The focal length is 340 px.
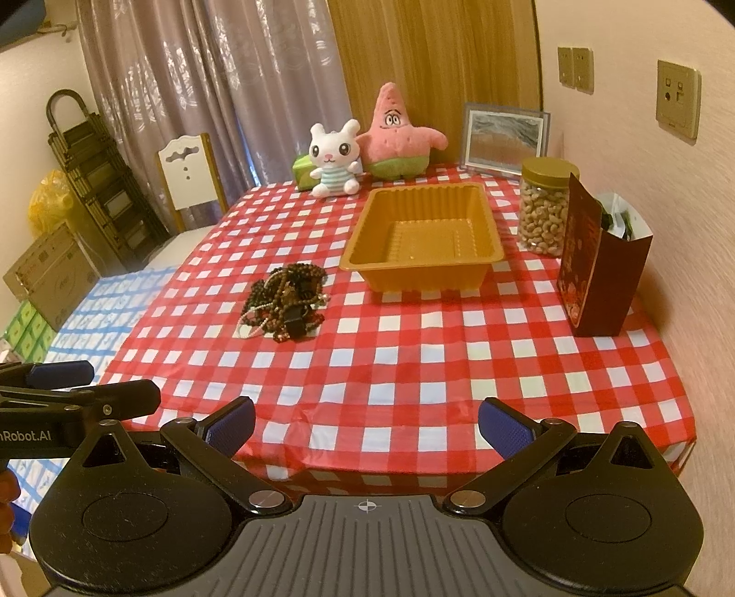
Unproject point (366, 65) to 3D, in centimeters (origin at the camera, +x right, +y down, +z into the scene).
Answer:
(-0.2, -61.8, 67.8)

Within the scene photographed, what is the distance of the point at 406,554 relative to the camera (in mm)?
43

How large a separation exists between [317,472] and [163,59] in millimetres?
2180

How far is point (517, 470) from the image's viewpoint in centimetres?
6.5

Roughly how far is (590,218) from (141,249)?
2.559 meters

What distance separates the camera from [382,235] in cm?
57.8

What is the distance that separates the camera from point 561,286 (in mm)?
400

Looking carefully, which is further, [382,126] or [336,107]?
[336,107]

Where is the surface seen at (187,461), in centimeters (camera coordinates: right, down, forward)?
(-4.2, 3.3, 6.7)

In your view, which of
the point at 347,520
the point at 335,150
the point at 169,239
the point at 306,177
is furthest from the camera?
the point at 169,239

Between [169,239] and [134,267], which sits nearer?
[134,267]

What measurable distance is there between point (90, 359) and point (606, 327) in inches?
56.27

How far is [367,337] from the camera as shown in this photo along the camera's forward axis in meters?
0.424

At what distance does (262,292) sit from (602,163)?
0.617 metres

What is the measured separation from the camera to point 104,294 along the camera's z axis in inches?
50.38

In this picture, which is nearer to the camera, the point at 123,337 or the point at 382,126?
the point at 382,126

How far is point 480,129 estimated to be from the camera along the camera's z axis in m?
0.687

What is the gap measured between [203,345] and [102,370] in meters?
0.768

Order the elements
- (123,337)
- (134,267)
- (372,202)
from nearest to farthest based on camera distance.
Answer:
(372,202) < (123,337) < (134,267)

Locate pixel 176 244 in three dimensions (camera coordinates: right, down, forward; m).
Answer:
(-1.017, -0.392, 1.603)

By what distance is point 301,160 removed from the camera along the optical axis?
2.652 feet

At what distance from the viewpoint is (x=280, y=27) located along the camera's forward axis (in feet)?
3.874

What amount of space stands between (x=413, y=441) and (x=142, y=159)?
2442 mm
